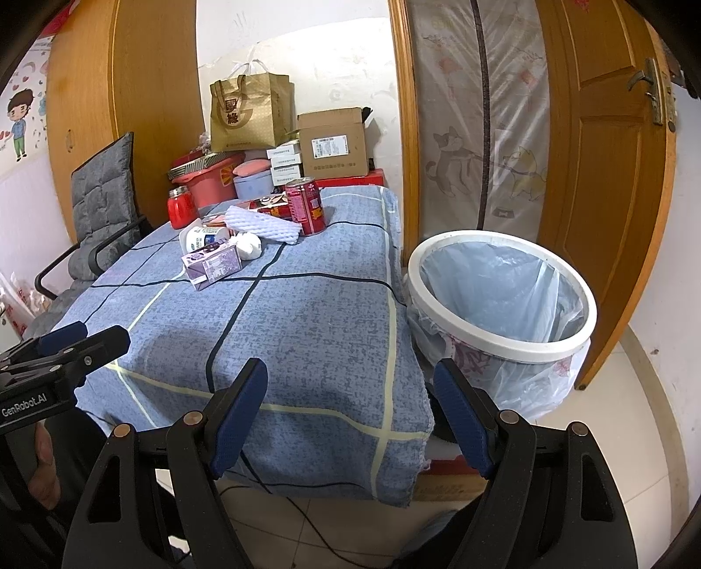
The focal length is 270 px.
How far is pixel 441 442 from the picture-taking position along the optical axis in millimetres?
372

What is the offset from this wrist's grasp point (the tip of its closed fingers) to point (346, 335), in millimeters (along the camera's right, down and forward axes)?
(-3, -1, 101)

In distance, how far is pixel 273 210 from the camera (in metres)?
0.466

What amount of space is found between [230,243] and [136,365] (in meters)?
0.197

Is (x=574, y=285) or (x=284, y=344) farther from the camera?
(x=574, y=285)

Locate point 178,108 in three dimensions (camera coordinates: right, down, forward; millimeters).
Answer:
(-773, -844, 816)

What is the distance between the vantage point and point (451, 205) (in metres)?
1.380

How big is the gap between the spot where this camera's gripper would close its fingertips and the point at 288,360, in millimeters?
95

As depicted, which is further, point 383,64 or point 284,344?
point 383,64

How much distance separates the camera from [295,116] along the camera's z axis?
979mm

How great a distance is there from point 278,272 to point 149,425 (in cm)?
30.3

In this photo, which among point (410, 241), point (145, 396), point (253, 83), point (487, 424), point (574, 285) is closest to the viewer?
point (487, 424)

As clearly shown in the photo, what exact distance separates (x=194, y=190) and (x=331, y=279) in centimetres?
95.9

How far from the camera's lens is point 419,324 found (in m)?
0.262

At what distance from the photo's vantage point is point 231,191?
1.038m

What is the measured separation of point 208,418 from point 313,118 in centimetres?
102.3

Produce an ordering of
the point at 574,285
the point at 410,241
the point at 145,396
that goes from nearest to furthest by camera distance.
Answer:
1. the point at 145,396
2. the point at 574,285
3. the point at 410,241

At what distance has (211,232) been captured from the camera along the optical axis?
1.180ft

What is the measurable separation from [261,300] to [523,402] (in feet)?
0.988

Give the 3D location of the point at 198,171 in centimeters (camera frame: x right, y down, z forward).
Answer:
(-59.0, -48.0, 85.9)

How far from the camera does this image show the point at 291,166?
37.04 inches

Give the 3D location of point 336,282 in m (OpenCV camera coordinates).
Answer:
(-0.013, -0.013, 0.293)

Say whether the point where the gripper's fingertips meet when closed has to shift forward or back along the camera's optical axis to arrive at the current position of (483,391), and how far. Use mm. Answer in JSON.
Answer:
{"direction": "back", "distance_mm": 44}

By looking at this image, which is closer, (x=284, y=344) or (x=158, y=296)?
(x=284, y=344)

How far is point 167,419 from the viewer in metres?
0.249

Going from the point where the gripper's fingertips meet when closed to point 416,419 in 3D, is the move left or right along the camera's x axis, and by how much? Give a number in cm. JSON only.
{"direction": "right", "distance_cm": 5.5}

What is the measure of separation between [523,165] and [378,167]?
85.0 centimetres
